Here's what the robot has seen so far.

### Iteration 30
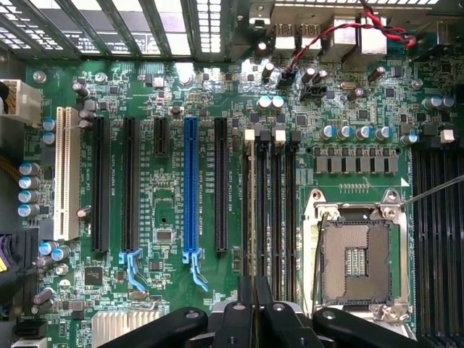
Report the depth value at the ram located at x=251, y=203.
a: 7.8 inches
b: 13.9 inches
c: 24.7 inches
a
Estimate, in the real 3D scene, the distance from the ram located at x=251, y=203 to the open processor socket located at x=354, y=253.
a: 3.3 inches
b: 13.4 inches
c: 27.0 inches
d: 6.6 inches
a
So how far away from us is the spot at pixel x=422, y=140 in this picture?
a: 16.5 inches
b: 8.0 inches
b

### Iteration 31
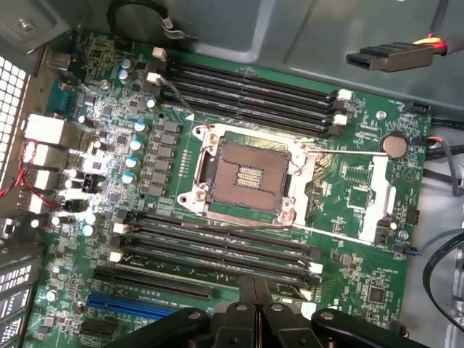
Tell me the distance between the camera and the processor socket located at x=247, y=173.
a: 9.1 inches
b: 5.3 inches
a
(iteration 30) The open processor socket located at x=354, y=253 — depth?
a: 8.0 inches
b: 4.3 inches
a

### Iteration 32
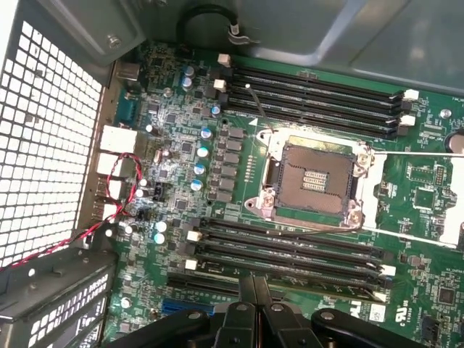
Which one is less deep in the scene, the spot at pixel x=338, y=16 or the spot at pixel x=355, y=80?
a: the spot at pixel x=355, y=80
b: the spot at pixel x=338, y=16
b
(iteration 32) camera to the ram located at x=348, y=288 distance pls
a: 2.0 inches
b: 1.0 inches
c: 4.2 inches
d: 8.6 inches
d
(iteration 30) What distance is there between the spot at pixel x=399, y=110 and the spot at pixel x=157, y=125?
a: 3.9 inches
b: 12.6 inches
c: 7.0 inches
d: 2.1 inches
c
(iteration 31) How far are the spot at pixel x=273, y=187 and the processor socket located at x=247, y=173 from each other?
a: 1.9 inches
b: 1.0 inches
b
